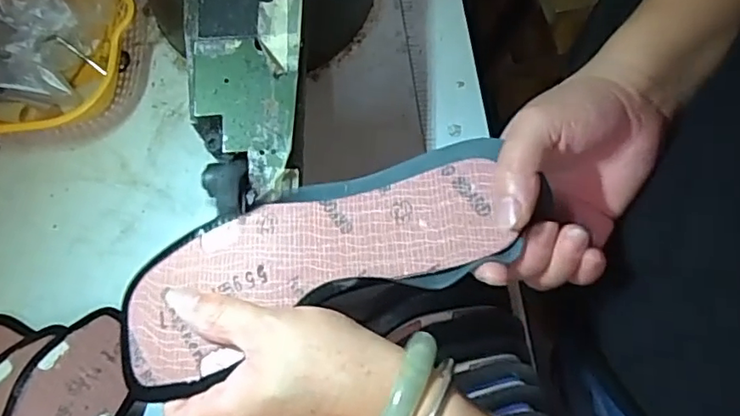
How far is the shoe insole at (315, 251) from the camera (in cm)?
31.7
